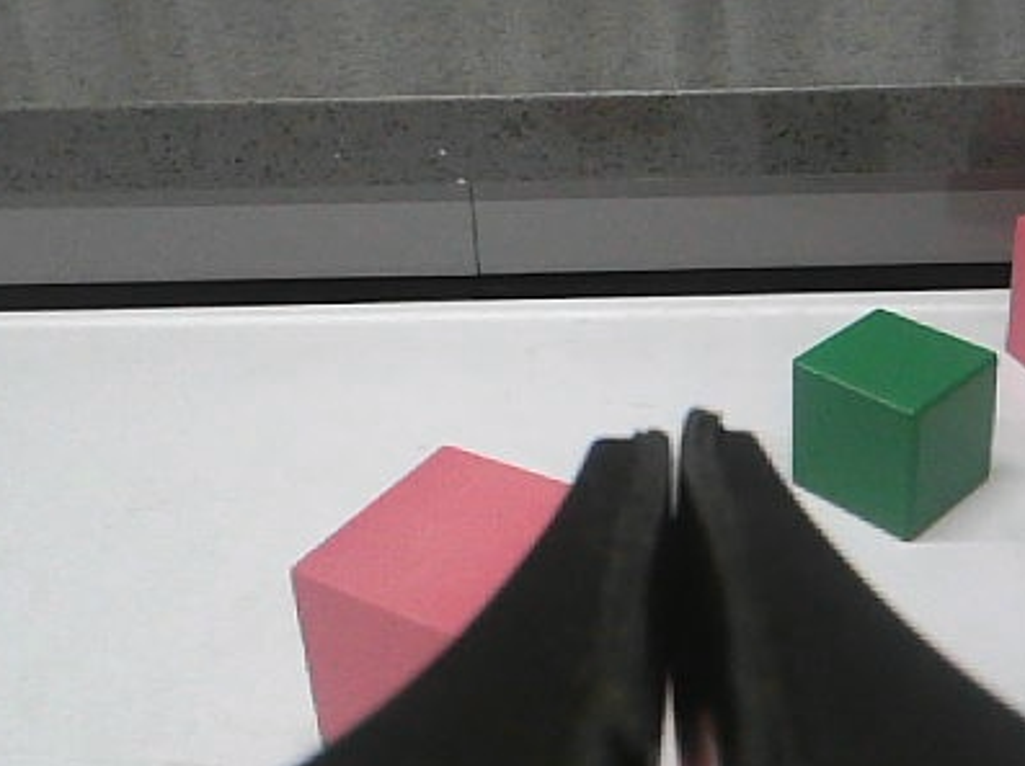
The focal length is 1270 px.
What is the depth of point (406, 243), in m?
0.564
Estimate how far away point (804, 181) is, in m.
0.538
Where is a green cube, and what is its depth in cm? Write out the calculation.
Location: (894, 395)
Edge pixels: (794, 385), (989, 460)
Apparent size = √((989 - 794)² + (460 - 385)²) = 209 px
Real size ≈ 7.1 cm
Depth = focal length · real size / apparent size = 1270 · 7.1 / 209 = 43.1 cm
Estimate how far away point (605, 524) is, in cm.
9.3
